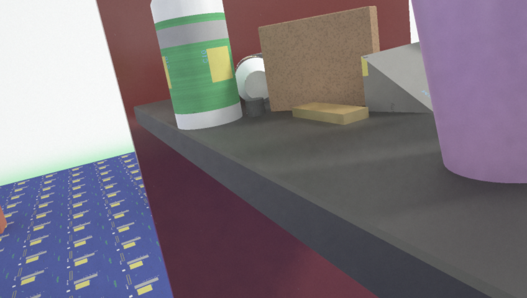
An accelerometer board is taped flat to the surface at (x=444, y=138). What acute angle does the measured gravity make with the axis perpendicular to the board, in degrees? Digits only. 82
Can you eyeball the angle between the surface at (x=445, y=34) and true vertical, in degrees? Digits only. 8
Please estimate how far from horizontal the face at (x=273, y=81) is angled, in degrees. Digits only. 90
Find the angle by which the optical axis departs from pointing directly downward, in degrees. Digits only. 75
